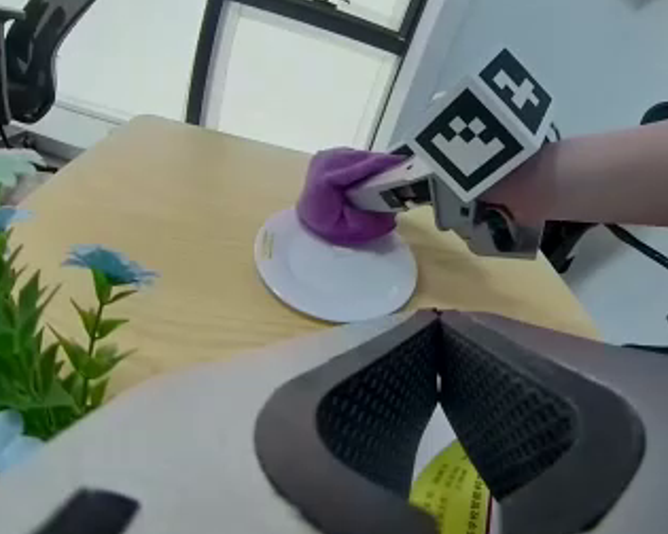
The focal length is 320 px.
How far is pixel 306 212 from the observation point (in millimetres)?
322

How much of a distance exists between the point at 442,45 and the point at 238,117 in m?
1.092

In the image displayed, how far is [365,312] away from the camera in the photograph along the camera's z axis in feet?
0.898

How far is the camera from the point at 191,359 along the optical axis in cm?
23.2

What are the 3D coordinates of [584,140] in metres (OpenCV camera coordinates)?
(0.164, -0.075, 0.158)

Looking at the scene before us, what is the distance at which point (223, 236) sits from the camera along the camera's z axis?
0.320 metres

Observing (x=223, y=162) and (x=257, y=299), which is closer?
(x=257, y=299)

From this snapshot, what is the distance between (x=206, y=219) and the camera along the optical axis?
33.0 centimetres

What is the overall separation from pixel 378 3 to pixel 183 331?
5.066ft

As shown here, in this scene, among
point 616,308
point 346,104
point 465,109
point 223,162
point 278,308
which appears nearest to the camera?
point 465,109

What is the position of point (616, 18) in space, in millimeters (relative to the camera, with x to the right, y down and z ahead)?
(1313, -1125, 806)

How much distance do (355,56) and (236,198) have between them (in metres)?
1.351

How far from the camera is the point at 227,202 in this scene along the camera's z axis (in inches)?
13.97

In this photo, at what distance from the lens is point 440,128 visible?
0.566 ft

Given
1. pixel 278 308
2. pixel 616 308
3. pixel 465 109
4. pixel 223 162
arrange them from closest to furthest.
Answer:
pixel 465 109 < pixel 278 308 < pixel 223 162 < pixel 616 308

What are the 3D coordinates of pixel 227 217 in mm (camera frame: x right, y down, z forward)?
(-109, -47, 339)

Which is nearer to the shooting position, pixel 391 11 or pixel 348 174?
pixel 348 174

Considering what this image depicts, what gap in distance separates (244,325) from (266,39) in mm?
1518

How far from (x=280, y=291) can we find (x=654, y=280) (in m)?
1.470

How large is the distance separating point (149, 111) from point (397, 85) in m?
1.321

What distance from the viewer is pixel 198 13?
1.213 m

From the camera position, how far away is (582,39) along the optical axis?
2.979ft

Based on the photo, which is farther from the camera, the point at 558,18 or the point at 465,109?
the point at 558,18
